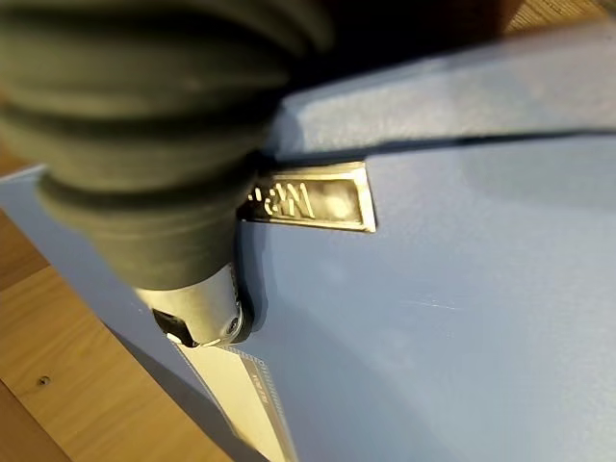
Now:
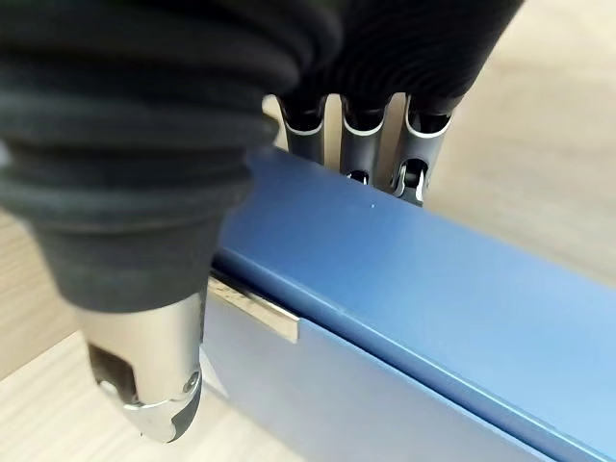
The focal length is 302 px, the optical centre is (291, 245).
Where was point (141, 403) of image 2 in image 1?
on the gripper
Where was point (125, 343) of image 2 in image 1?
moved
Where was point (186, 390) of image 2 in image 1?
on the gripper
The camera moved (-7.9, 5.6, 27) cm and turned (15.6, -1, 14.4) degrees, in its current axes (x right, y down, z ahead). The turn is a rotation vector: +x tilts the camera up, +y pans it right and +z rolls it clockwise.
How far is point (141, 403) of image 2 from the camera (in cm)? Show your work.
Same point in image 1: it moves with the camera, so can't triangulate
Depth ≈ 7.7 cm
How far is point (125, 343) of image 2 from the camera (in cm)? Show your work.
Same point in image 1: it moved, so can't triangulate
Depth ≈ 6.4 cm
